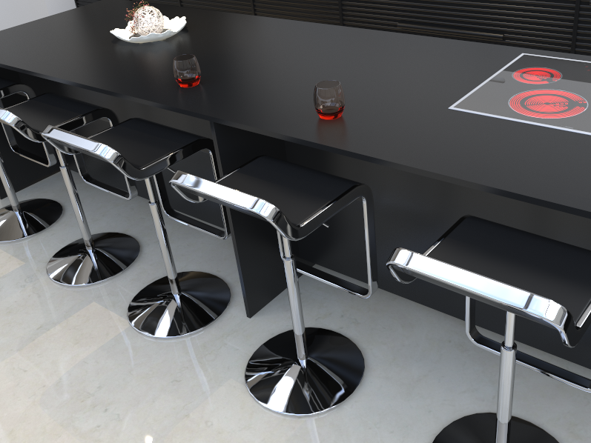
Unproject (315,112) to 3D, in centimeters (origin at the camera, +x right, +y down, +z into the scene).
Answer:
(6, -35, 209)

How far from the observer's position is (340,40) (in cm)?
271

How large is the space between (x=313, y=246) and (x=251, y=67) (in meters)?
0.75

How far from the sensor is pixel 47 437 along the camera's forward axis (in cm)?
221

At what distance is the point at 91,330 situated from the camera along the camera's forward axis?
265 cm

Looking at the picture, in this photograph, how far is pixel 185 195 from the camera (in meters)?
1.92

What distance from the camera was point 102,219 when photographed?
339 centimetres

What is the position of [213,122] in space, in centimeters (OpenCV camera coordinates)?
(-27, -32, 216)

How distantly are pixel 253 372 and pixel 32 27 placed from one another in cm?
226

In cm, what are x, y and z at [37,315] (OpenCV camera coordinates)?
(-106, 39, 277)

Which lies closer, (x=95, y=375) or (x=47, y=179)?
(x=95, y=375)

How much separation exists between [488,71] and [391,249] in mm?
708

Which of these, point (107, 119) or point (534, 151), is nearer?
point (534, 151)

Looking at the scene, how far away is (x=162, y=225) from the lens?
98.5 inches

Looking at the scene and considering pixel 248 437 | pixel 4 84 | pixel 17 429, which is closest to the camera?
pixel 248 437

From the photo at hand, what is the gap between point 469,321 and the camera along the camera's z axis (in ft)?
6.24

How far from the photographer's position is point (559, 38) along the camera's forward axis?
3.25m

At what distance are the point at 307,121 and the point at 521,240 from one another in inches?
30.5

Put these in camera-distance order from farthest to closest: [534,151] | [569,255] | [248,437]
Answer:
[248,437], [534,151], [569,255]

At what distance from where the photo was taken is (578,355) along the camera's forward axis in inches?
81.0

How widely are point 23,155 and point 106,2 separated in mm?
1023

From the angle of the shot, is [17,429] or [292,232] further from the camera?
[17,429]

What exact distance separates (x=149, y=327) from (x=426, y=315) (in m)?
1.07
